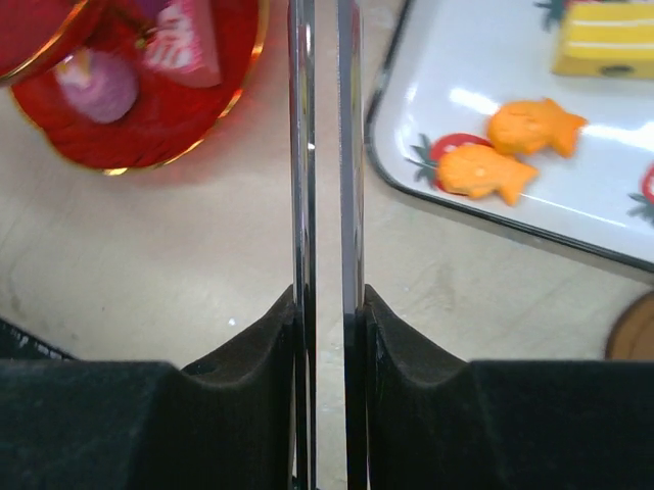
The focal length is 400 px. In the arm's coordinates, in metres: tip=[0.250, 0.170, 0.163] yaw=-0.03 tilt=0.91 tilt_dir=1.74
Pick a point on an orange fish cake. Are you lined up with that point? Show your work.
Orange fish cake: at (473, 170)
Where the gripper would land if lowered vertically: (385, 270)
Error right in the picture: about 0.061 m
Error up in the picture: about 0.066 m
Picture right, in the arm's axes = (cos(yaw), sin(yaw)) = (cos(-0.03), sin(-0.03)) = (1.000, -0.030)
Picture up, in the arm's axes = (-sin(yaw), cos(yaw)) = (0.030, 1.000)
Move = error right * picture right + error up * picture up = 0.061 * (1.000, -0.030) + 0.066 * (0.030, 1.000) = (0.063, 0.064) m
New position = tip + move = (0.250, 0.170) + (0.063, 0.064) = (0.313, 0.234) m
Length of the move = sqrt(0.063^2 + 0.064^2) = 0.090 m
Lined up (within 0.02 m)? 0.090 >= 0.02, so no
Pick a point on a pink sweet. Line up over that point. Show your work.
Pink sweet: at (182, 51)
Where the gripper would land if lowered vertically: (385, 270)
Error right in the picture: about -0.137 m
Error up in the picture: about 0.159 m
Picture right, in the arm's axes = (cos(yaw), sin(yaw)) = (cos(-0.03), sin(-0.03)) = (1.000, -0.030)
Picture up, in the arm's axes = (-sin(yaw), cos(yaw)) = (0.030, 1.000)
Move = error right * picture right + error up * picture up = -0.137 * (1.000, -0.030) + 0.159 * (0.030, 1.000) = (-0.132, 0.163) m
New position = tip + move = (0.250, 0.170) + (-0.132, 0.163) = (0.118, 0.333) m
Length of the move = sqrt((-0.132)^2 + 0.163^2) = 0.210 m
Lined up before the move (within 0.02 m)? 0.210 >= 0.02, so no
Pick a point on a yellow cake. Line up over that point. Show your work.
Yellow cake: at (607, 38)
Where the gripper would land if lowered vertically: (385, 270)
Error right in the picture: about 0.135 m
Error up in the picture: about 0.137 m
Picture right, in the arm's axes = (cos(yaw), sin(yaw)) = (cos(-0.03), sin(-0.03)) = (1.000, -0.030)
Picture up, in the arm's axes = (-sin(yaw), cos(yaw)) = (0.030, 1.000)
Move = error right * picture right + error up * picture up = 0.135 * (1.000, -0.030) + 0.137 * (0.030, 1.000) = (0.139, 0.133) m
New position = tip + move = (0.250, 0.170) + (0.139, 0.133) = (0.389, 0.303) m
Length of the move = sqrt(0.139^2 + 0.133^2) = 0.192 m
Lined up before the move (within 0.02 m)? 0.192 >= 0.02, so no
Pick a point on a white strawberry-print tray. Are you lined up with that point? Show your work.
White strawberry-print tray: at (464, 56)
Where the gripper would land if lowered vertically: (385, 270)
Error right in the picture: about 0.057 m
Error up in the picture: about 0.148 m
Picture right, in the arm's axes = (cos(yaw), sin(yaw)) = (cos(-0.03), sin(-0.03)) = (1.000, -0.030)
Picture up, in the arm's axes = (-sin(yaw), cos(yaw)) = (0.030, 1.000)
Move = error right * picture right + error up * picture up = 0.057 * (1.000, -0.030) + 0.148 * (0.030, 1.000) = (0.061, 0.146) m
New position = tip + move = (0.250, 0.170) + (0.061, 0.146) = (0.311, 0.316) m
Length of the move = sqrt(0.061^2 + 0.146^2) = 0.158 m
Lined up (within 0.02 m)? 0.158 >= 0.02, so no
